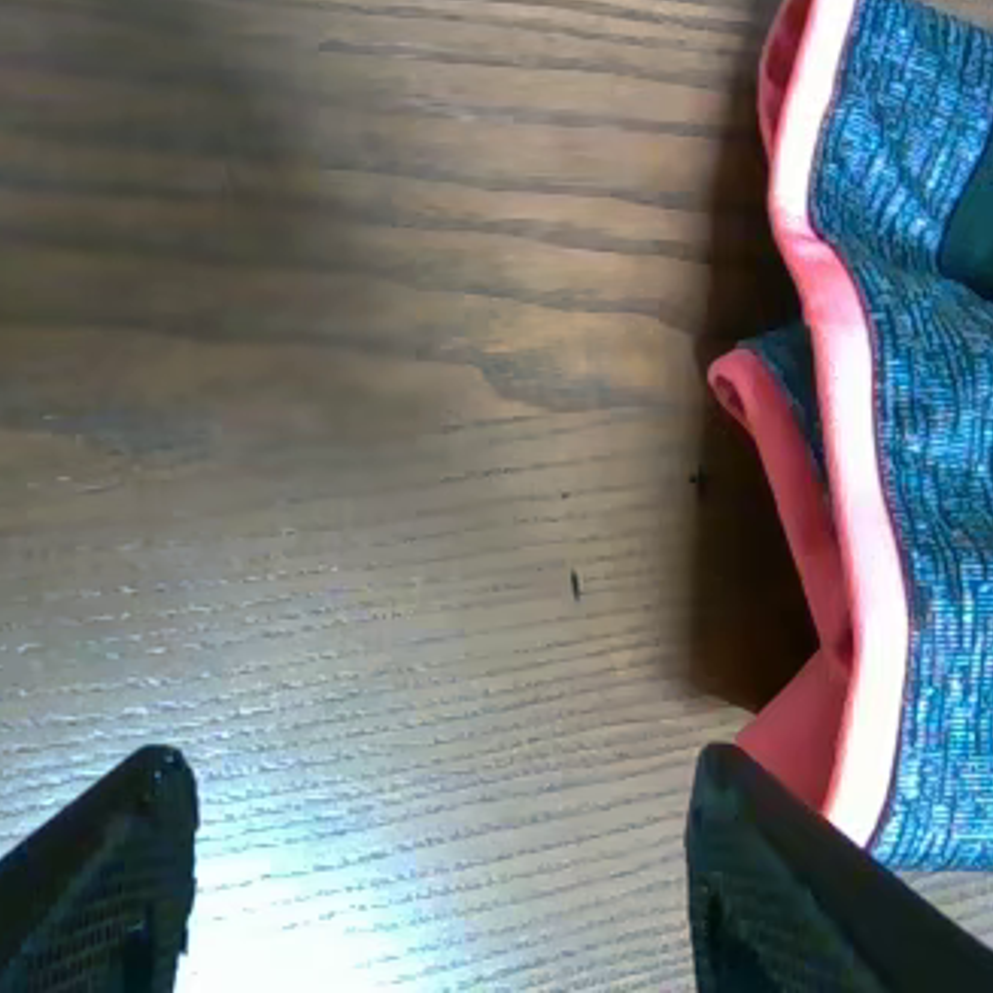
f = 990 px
The waistband at pixel (952, 420) lies ahead of the gripper tips, along the gripper axis, by 89 millimetres.
Aligning the TCP with the waistband at pixel (952, 420) requires a shift to the right.
